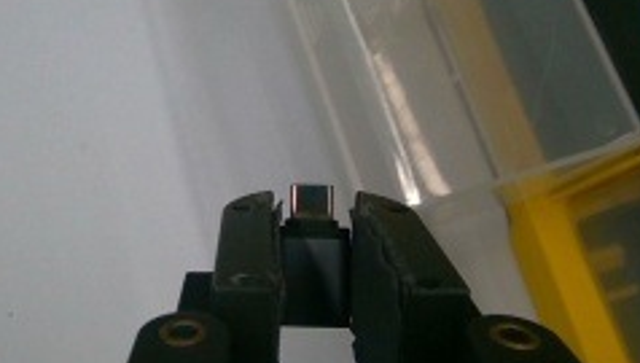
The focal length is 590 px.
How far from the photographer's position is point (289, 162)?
0.253m

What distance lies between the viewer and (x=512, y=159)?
0.819 ft

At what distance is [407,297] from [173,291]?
0.173 m

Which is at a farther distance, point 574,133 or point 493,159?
point 493,159

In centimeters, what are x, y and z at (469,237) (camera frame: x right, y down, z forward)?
(6.3, 2.4, 26.0)

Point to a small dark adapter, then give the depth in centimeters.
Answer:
(310, 243), 9.0 centimeters

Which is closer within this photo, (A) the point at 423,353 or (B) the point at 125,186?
(A) the point at 423,353

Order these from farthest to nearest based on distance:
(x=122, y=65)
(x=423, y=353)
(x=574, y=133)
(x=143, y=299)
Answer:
(x=122, y=65) > (x=143, y=299) > (x=574, y=133) > (x=423, y=353)

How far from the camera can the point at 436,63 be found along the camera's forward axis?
281 millimetres

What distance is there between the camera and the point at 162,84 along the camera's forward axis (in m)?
0.253

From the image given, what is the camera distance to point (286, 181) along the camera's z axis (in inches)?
9.86

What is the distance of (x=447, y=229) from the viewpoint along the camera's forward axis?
0.850 feet

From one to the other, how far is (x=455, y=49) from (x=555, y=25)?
0.078 m

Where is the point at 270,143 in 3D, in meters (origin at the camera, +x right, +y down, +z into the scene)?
(-0.022, -0.016, 0.254)

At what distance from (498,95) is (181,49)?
0.136 metres

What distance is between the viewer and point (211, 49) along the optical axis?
262 millimetres

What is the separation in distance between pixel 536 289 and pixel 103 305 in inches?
6.92

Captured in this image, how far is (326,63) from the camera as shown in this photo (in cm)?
27.1
